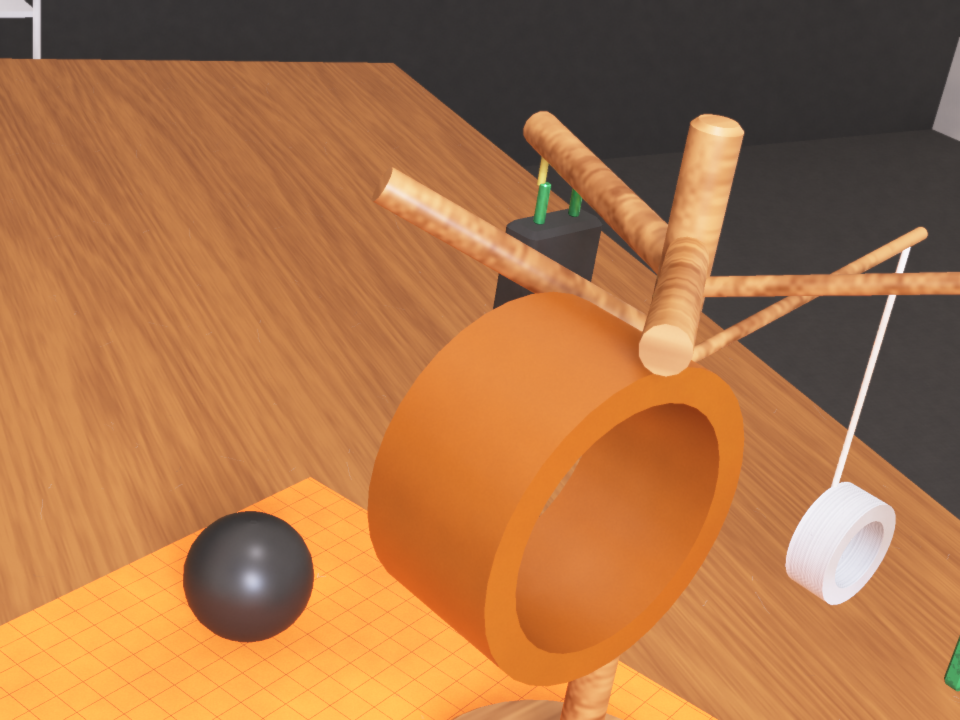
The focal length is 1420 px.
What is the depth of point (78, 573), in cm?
65.3
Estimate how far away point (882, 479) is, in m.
0.840
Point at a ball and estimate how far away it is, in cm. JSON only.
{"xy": [248, 576], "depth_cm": 59.4}
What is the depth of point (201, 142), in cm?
118.2
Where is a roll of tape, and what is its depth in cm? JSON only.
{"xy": [831, 539], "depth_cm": 57.1}
